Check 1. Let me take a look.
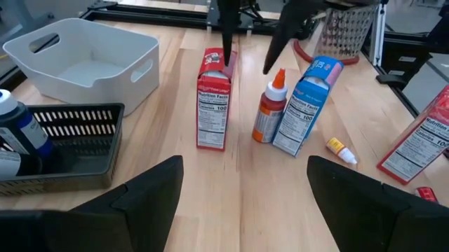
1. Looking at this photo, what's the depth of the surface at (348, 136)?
~37.6 centimeters.
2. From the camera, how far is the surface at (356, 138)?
~37.4 centimeters.
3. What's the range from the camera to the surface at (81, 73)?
~42.8 centimeters.
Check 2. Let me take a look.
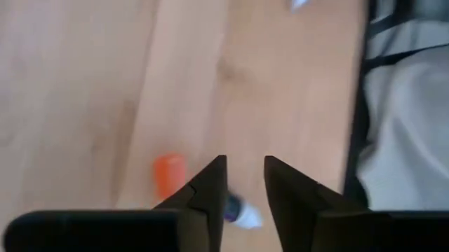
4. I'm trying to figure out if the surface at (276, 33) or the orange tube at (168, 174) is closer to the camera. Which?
The orange tube at (168, 174).
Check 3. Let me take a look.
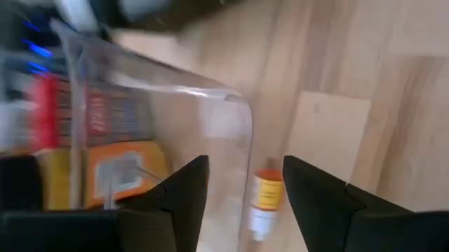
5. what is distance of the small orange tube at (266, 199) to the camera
~14.7 centimeters.
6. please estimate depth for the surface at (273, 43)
~15.8 centimeters.
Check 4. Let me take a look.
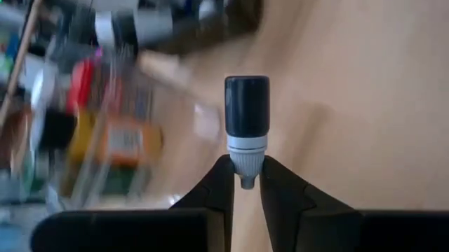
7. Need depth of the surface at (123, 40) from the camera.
~22.9 centimeters.
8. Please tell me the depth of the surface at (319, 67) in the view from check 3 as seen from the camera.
~14.2 centimeters.
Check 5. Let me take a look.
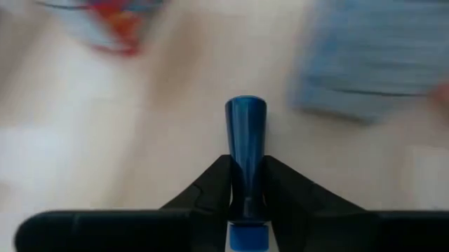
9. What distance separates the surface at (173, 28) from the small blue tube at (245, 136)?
~9.2 centimeters.
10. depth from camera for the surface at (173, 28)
~14.4 centimeters.
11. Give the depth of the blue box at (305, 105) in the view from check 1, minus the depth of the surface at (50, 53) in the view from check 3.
10.6 centimeters.
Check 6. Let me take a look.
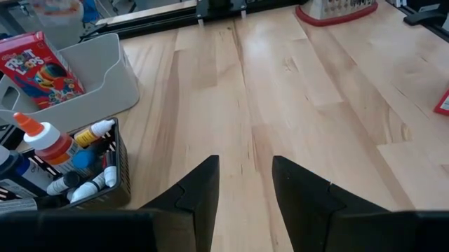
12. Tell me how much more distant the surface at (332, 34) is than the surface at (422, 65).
~9.8 centimeters.
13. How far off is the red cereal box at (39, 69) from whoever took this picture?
~35.9 centimeters.
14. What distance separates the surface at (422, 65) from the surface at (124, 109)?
~47.9 centimeters.
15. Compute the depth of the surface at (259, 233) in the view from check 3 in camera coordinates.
~16.6 centimeters.
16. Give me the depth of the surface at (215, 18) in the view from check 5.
~14.1 centimeters.
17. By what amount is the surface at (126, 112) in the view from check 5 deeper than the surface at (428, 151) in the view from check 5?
~3.4 centimeters.
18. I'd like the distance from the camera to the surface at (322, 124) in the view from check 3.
~14.1 centimeters.
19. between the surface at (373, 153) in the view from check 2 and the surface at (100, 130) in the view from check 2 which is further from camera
The surface at (373, 153) in the view from check 2.
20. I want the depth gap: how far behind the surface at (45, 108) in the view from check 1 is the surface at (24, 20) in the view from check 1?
~193.5 centimeters.
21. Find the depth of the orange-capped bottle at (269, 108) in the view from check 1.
~30.4 centimeters.
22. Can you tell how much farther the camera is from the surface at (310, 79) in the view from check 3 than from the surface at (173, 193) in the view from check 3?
~7.7 centimeters.
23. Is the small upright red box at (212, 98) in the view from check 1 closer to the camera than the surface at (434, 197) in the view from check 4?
No.
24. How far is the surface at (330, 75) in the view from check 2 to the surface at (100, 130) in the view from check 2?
~20.5 centimeters.
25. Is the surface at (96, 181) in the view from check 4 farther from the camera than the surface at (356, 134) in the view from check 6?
No.
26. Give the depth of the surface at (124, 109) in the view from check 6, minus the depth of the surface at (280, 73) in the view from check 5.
26.4 centimeters.
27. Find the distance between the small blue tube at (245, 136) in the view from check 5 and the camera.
~9.7 centimeters.
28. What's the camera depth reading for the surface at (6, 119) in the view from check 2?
~11.1 centimeters.
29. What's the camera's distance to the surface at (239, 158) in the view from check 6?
~28.5 centimeters.
